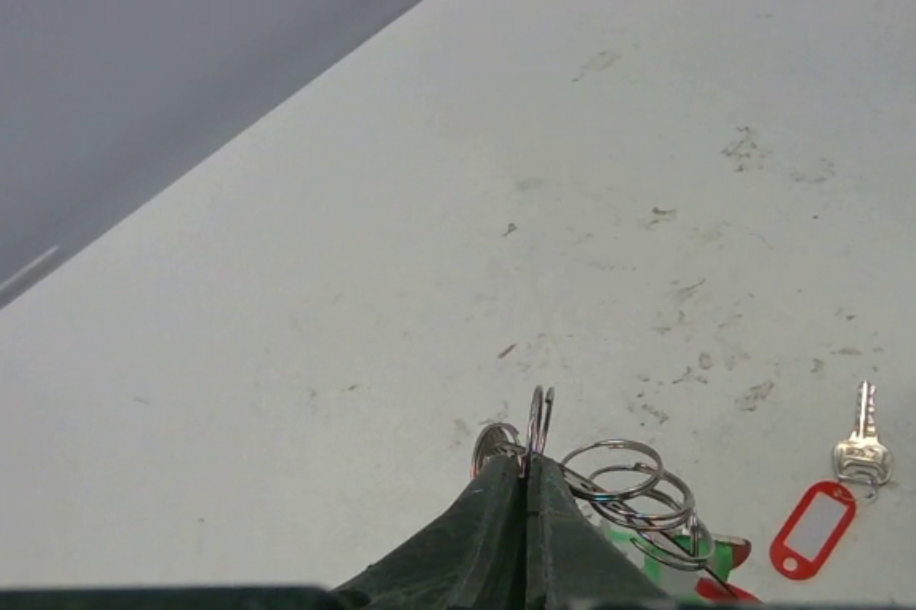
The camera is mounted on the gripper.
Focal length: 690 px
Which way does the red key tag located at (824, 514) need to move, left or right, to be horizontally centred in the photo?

left

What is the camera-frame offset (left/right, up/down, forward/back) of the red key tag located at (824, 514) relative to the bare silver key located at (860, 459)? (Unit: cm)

2.0 to the left / 2.4 down / 0.8 back

